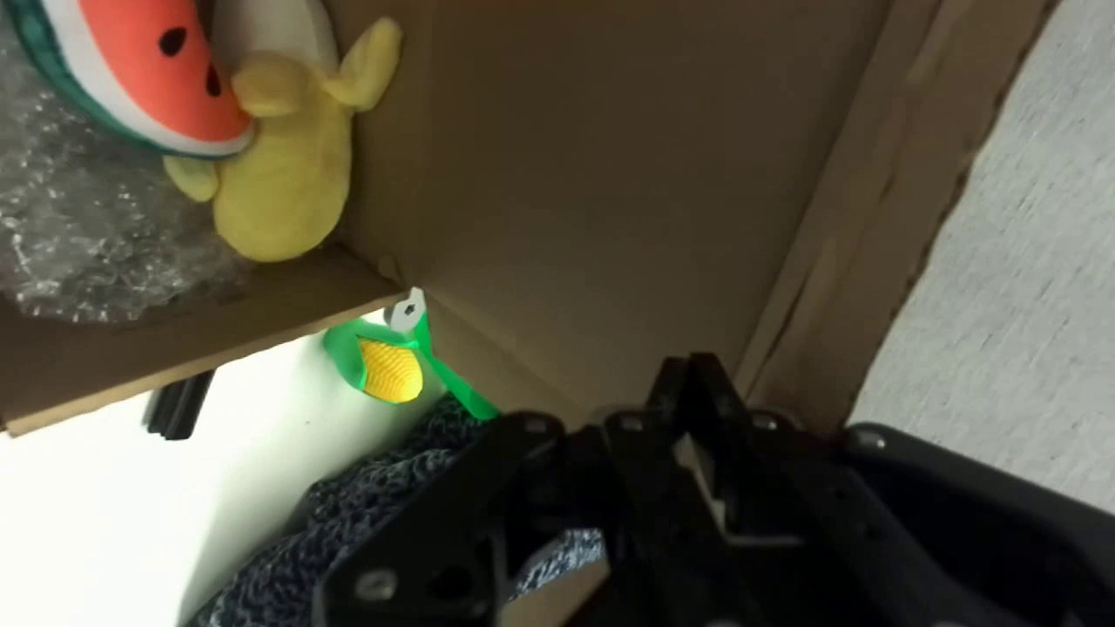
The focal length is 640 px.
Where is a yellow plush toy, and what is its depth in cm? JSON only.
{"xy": [288, 187], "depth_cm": 25.1}
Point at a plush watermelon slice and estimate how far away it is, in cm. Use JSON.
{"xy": [157, 77], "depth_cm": 20.0}
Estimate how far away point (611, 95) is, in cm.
19.1
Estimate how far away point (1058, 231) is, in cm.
65.6
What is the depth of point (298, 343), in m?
0.40
